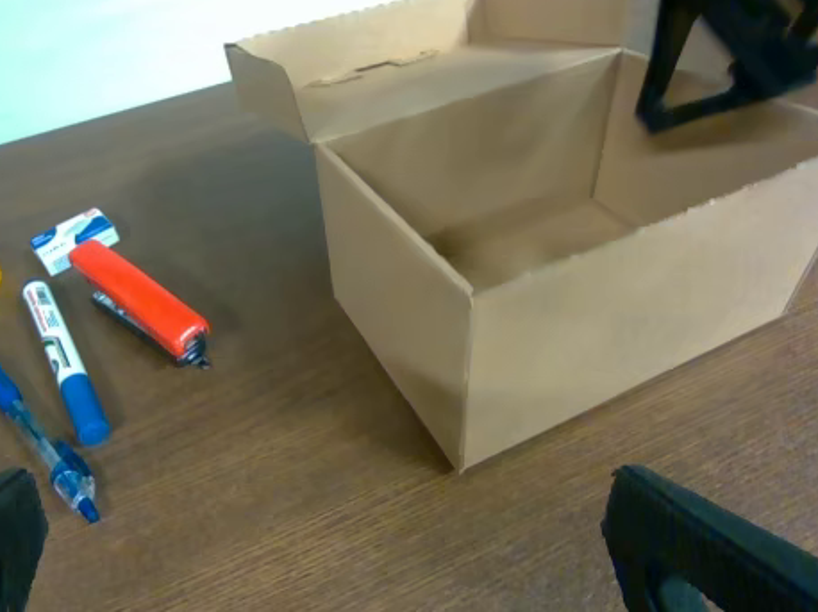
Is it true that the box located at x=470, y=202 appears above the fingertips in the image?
yes
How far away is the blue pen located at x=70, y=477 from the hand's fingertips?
20.9 centimetres
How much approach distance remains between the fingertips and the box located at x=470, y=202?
25.9 centimetres
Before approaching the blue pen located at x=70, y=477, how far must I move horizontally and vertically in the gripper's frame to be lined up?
left by 11.8 centimetres / down by 11.8 centimetres
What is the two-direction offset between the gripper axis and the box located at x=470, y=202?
right by 8.2 centimetres / down by 3.0 centimetres
